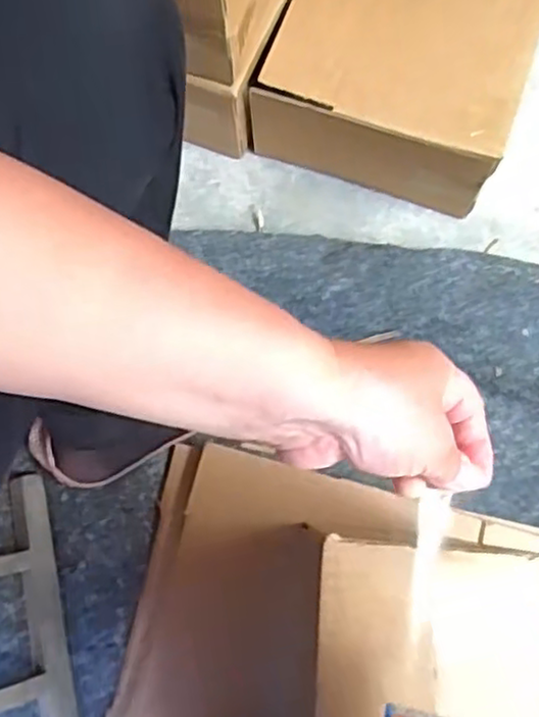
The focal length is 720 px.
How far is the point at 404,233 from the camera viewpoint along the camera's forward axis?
0.730 m

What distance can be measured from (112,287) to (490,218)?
0.549 metres

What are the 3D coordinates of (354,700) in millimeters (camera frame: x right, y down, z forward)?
(46, 184, 405)

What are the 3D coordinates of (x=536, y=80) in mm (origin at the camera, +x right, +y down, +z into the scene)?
(295, -311, 779)

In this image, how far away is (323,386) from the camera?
1.011 feet

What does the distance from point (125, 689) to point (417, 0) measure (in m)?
0.672

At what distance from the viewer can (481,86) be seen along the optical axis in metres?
0.629

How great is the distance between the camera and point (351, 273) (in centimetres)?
63.4

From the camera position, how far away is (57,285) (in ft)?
0.868

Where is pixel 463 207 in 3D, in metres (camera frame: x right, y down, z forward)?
(0.195, -0.154, 0.715)

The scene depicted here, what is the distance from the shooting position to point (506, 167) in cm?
74.6

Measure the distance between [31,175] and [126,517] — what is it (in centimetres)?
44.5

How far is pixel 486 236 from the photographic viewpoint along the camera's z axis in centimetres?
72.3

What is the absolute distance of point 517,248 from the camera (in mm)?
724

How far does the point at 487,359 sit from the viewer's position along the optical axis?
635mm
